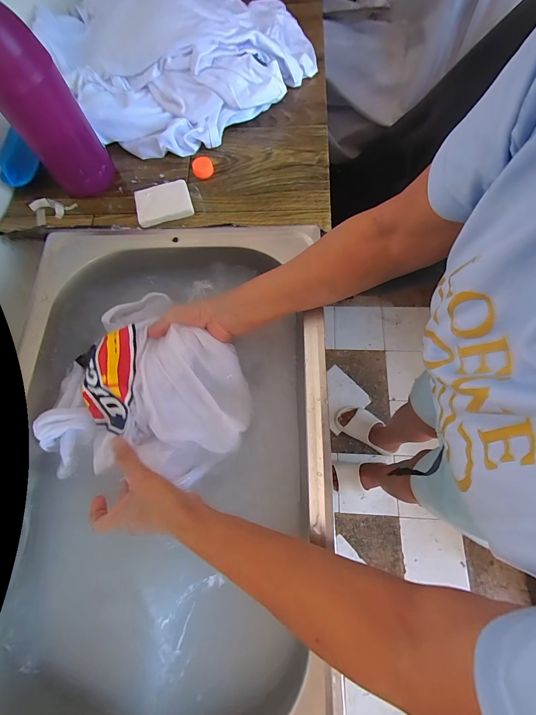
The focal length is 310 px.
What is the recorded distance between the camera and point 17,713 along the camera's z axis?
0.304m

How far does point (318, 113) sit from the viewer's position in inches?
20.48

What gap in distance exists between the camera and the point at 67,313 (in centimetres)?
44.3

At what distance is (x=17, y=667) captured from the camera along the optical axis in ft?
1.088

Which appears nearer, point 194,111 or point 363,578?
point 363,578

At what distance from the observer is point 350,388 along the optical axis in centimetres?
119.5

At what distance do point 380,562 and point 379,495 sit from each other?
0.202 meters

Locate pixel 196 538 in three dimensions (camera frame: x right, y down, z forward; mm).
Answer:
(-67, 169, 291)

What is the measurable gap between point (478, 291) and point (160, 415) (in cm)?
35.2

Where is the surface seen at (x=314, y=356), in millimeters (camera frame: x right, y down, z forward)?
(57, -1, 384)

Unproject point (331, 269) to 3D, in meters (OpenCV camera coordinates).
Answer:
(0.070, -0.097, 0.345)

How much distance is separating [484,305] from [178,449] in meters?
0.350

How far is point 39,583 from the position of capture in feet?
1.212

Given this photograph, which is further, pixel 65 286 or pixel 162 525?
pixel 65 286

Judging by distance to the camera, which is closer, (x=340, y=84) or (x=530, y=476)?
(x=530, y=476)

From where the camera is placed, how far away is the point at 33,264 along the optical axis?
1.778 feet

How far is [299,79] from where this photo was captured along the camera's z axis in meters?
0.540

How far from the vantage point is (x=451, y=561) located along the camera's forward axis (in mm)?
991

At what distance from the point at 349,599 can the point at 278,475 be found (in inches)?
6.87

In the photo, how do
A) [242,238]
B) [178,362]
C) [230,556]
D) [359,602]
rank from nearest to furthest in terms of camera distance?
[359,602] < [230,556] < [178,362] < [242,238]

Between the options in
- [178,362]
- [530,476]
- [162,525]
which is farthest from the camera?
[178,362]

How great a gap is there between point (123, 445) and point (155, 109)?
1.680 feet

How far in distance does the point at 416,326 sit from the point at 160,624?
4.082ft
